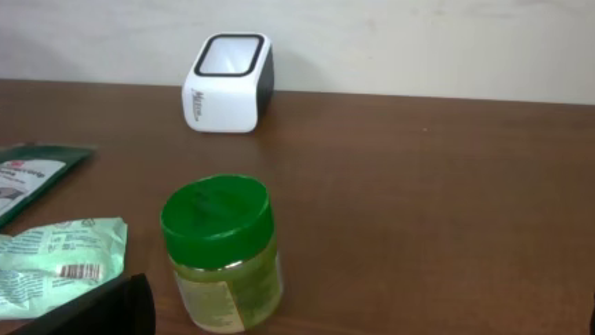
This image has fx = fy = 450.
- Tell me if the green-lidded jar at (216, 218) would slide into a 11 cm opening without touching the sides.
- Yes
- Before I go further, how long is the green-lidded jar at (216, 218), in cm?
- About 10.0 cm
- Guess how far the green-lidded jar at (216, 218) is from the lens. Answer in cm.
- About 26.0 cm
